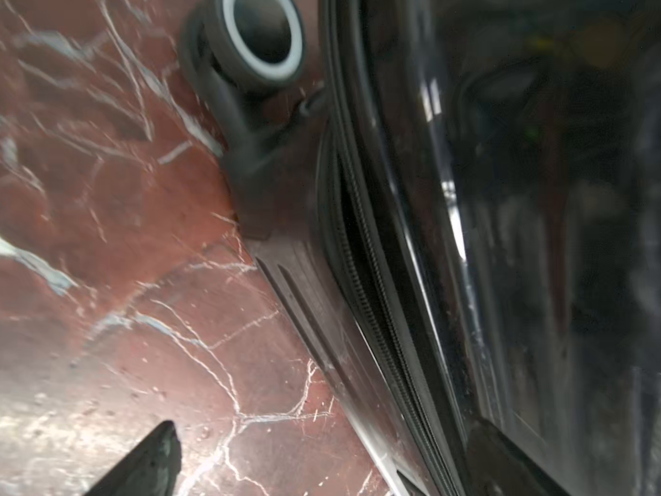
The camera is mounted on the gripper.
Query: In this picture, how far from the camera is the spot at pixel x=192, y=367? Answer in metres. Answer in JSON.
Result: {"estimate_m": 0.198}
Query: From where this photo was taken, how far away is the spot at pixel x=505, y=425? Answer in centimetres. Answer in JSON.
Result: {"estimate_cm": 12.5}
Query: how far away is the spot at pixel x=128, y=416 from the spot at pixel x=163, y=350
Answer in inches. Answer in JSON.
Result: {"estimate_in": 1.5}
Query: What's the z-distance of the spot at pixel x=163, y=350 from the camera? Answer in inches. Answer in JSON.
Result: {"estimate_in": 7.4}
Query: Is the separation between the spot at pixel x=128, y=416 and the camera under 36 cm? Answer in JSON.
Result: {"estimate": true}
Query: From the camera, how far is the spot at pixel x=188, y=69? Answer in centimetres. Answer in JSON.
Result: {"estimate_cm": 17.3}
